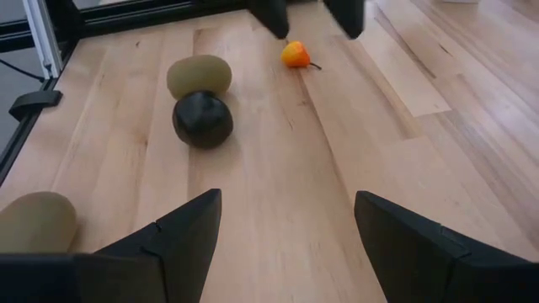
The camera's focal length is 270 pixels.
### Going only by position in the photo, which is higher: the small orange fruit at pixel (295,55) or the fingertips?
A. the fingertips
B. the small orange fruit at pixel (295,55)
B

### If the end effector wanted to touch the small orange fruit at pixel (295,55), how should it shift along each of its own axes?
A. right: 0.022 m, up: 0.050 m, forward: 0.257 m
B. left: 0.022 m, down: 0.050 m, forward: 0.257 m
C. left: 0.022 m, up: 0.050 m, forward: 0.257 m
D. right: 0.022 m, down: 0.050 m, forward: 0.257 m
A

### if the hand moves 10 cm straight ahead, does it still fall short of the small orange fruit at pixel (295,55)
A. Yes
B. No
A

